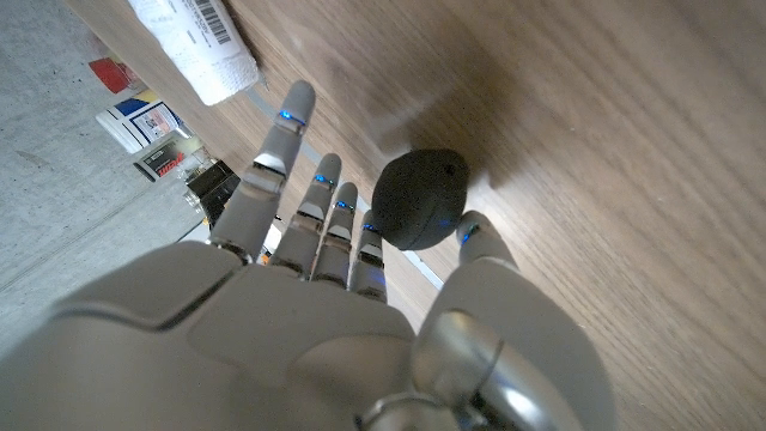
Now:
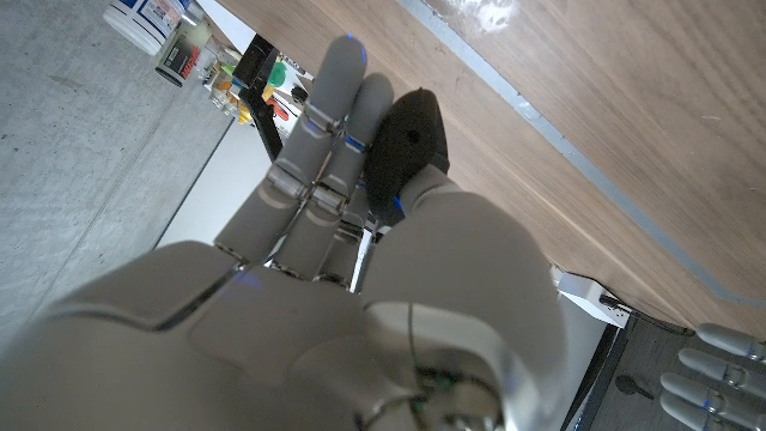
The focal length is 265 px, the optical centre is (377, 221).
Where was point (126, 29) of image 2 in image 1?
[111, 130]
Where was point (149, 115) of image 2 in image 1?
[114, 199]
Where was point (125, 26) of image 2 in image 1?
[111, 128]
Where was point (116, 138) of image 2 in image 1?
[65, 215]
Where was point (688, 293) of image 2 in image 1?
out of view
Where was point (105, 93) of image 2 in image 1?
[73, 174]
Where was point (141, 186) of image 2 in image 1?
[72, 267]
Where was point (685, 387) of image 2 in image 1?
out of view
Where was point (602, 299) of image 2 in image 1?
out of view
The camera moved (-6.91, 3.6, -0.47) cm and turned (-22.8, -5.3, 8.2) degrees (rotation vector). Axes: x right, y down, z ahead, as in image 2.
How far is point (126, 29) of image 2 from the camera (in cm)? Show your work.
Match in image 1: (111, 130)
Lens distortion: small, but non-square pixels can throw off triangulation
Depth: about 62.6 cm
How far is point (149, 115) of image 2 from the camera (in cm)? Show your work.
Match in image 1: (114, 199)
Lens distortion: small, but non-square pixels can throw off triangulation
Depth: about 116.1 cm
